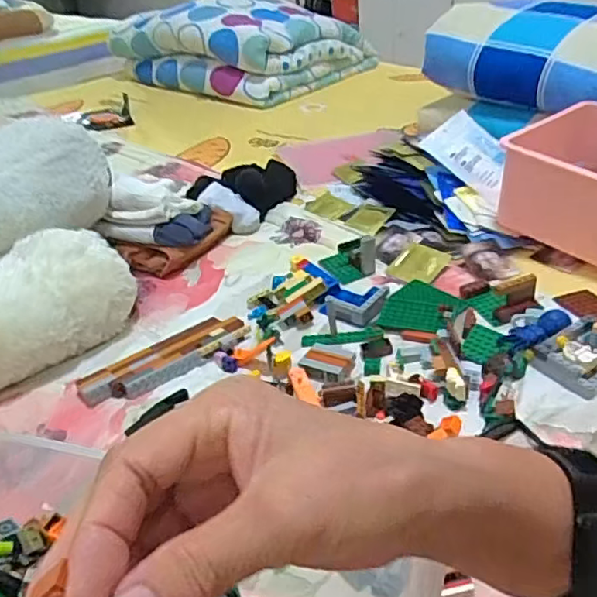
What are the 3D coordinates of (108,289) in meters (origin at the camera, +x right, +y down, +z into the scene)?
(-0.197, -0.009, 0.641)

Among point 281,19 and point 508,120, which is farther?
point 281,19

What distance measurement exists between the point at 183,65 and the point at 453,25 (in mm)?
687

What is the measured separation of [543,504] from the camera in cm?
22.9

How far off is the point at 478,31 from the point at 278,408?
38.73 inches

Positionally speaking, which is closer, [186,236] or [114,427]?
[114,427]

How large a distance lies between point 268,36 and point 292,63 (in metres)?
0.076

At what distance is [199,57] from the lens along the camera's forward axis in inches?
55.72

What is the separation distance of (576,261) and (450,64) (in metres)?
0.436

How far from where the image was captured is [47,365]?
0.627m

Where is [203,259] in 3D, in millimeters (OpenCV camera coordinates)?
(-124, -52, 796)

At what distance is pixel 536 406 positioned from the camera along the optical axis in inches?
19.37

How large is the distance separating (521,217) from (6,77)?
1.895 metres

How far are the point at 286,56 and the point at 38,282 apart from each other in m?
0.920

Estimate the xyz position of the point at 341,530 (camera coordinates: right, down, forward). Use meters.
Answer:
(0.014, 0.073, 0.184)

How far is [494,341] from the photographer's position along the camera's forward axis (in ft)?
1.849

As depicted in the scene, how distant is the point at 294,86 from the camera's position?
54.91 inches

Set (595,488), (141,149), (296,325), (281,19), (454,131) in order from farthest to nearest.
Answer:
(281,19) > (141,149) > (454,131) > (296,325) > (595,488)

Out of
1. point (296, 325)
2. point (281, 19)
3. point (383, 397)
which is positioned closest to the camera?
point (383, 397)

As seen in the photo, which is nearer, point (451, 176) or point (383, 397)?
point (383, 397)

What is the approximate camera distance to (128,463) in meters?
0.199

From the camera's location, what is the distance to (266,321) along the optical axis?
659 millimetres

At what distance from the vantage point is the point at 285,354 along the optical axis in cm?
60.0
